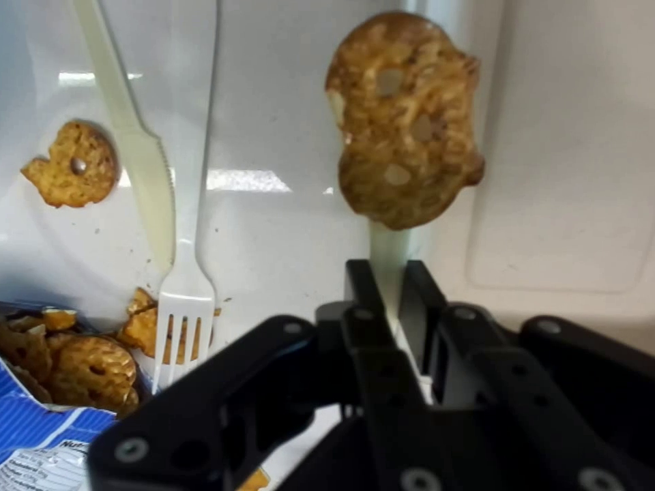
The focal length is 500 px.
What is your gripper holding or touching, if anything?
It is holding a pale, narrow utensil-like object with a brown snack piece at its far end.
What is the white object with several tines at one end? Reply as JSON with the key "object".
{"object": "plastic fork"}
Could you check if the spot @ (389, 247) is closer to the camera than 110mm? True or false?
False
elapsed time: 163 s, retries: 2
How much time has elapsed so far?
163 s
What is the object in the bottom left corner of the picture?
an open blue snack bag
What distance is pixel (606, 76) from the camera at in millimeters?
~199mm
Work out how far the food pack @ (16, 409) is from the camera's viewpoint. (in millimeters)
~198mm
